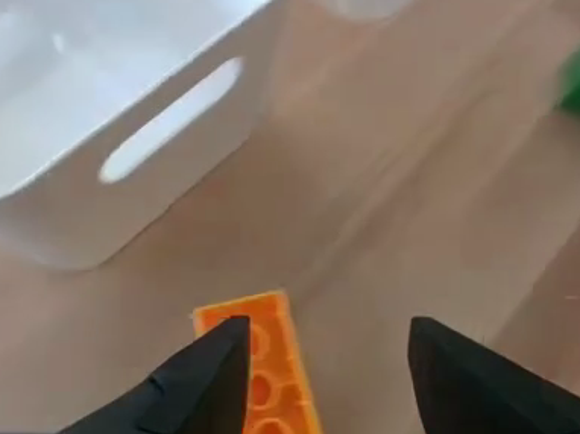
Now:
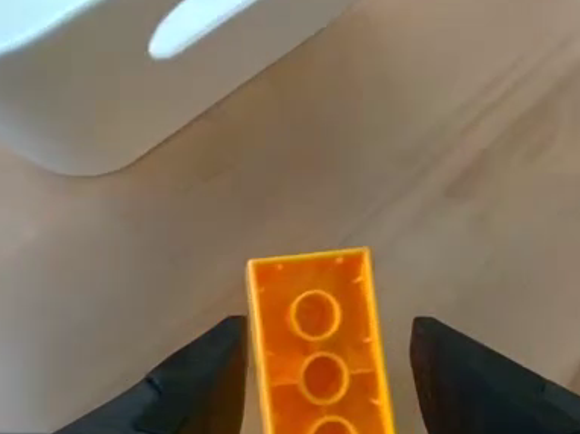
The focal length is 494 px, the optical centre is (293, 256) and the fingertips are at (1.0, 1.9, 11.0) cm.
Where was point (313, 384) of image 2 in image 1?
[252, 395]
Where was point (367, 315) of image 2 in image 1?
[288, 339]
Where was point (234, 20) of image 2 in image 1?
[167, 148]
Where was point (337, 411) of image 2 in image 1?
[273, 415]
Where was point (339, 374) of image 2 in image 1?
[270, 386]
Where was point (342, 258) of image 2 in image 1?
[264, 300]
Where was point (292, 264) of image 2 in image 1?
[228, 308]
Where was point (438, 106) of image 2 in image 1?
[341, 180]
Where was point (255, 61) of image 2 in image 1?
[195, 171]
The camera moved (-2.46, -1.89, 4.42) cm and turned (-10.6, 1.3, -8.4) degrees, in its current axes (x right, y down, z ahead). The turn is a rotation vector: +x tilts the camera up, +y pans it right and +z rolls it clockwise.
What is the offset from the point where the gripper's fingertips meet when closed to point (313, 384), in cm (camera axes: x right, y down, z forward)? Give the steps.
In image 1: (252, 395)
Lens distortion: small
Without the rotation = (252, 395) rotated by (10.6, -1.3, 8.4) degrees = (229, 293)
Disparity in y = 293 - 384 = -91 px
Pixels from centre = 293 - 256 = 37 px
Depth = (focal length * move down - pixels from centre * move ahead) / disparity = (494 * (-1.89) - 37 * 4.42) / (-91) = (-933.66 - 163.54) / (-91) = -1097.2 / (-91) = 12.1 cm
Right of the camera = (x - centre x) * depth / focal length = (313 - 293) * 12.1 / 494 = 0.5 cm
Down from the camera = (y - centre y) * depth / focal length = (384 - 256) * 12.1 / 494 = 3.1 cm
From the fingertips = (right, down, depth) - fingertips = (0.5, 3.1, 12.1) - (1.0, 1.9, 11.0) = (-0.5, 1.2, 1.1) cm
Is that point where the fingertips would close? maybe
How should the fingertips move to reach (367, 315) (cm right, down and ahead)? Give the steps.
In image 1: (288, 339)
Lens distortion: small
Without the rotation = (288, 339) rotated by (10.6, -1.3, 8.4) degrees = (272, 245)
Disparity in x = 272 - 367 = -95 px
Pixels from centre = 272 - 293 = -21 px
Depth = (focal length * move right - pixels from centre * move ahead) / disparity = (494 * (-2.46) - (-21) * 4.42) / (-95) = (-1215.24 - (-92.82)) / (-95) = -1122.42 / (-95) = 11.8 cm
Right of the camera = (x - centre x) * depth / focal length = (367 - 293) * 11.8 / 494 = 1.8 cm
Down from the camera = (y - centre y) * depth / focal length = (315 - 256) * 11.8 / 494 = 1.4 cm
From the fingertips = (right, down, depth) - fingertips = (1.8, 1.4, 11.8) - (1.0, 1.9, 11.0) = (0.8, -0.5, 0.8) cm
Is that point where the fingertips would close? maybe
